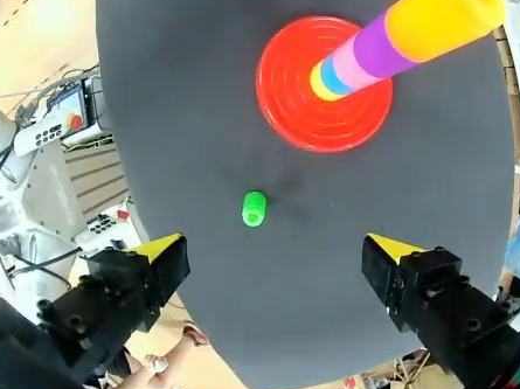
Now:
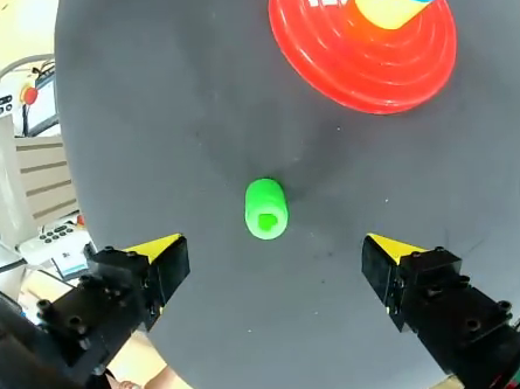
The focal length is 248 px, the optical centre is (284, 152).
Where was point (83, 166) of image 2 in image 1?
[137, 181]
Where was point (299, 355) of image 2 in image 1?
[281, 308]
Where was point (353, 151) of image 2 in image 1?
[310, 174]
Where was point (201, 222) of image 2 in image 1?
[218, 215]
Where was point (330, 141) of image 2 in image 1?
[295, 168]
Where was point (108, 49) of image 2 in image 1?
[148, 104]
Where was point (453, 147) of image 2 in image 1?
[389, 169]
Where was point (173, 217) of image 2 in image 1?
[200, 212]
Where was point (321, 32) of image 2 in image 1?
[287, 104]
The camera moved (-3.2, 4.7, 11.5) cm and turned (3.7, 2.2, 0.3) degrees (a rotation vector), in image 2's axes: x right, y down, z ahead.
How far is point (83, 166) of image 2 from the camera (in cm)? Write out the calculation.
In image 1: (137, 181)
Lens distortion: too large to triangulate
Estimated depth ≈ 16.8 cm
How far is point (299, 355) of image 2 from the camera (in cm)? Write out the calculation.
In image 1: (281, 308)
Lens distortion: too large to triangulate
Estimated depth ≈ 19.9 cm
